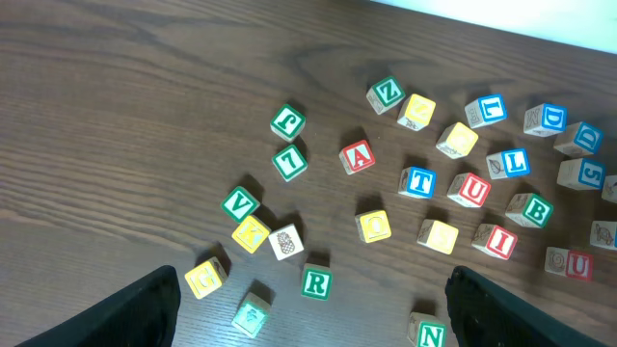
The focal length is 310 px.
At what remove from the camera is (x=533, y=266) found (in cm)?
38.1

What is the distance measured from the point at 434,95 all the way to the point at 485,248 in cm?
19.3

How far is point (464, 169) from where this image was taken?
1.277 ft

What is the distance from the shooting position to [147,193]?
365mm

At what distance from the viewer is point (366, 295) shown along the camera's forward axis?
0.37m

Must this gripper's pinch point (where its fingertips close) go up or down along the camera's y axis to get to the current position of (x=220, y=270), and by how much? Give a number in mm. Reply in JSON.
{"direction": "down", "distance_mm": 74}

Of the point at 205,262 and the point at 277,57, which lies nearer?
the point at 205,262

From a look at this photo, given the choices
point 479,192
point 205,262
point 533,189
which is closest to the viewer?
point 205,262

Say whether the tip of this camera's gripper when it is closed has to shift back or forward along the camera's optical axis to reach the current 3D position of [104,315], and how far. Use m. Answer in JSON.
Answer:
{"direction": "back", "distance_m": 0.030}

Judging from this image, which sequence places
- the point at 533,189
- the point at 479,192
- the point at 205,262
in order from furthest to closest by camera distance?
the point at 533,189 > the point at 479,192 > the point at 205,262

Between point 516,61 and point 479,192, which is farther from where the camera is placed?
point 516,61

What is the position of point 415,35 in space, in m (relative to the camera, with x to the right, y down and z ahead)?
(0.137, -0.180, 0.405)

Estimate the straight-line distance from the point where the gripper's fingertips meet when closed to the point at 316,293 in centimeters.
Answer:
25.8

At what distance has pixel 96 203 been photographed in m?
0.36

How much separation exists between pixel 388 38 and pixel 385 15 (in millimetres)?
31

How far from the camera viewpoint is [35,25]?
380mm

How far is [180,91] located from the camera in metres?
0.38

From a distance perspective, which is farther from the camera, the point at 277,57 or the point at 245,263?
the point at 277,57

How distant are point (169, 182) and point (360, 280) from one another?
0.25 metres

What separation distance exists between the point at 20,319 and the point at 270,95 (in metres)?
0.38

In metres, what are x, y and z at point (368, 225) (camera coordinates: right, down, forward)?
(0.064, 0.056, 0.346)

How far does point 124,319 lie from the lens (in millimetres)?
70

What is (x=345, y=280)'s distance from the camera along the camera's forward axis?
1.206 ft

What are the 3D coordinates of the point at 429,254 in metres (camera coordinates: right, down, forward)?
(0.143, 0.098, 0.376)

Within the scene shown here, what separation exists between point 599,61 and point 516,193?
0.22 meters

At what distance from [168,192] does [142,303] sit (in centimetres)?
31.6

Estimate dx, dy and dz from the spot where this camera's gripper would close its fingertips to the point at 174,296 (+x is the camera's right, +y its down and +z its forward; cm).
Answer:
(-4.1, 0.4, 0.0)
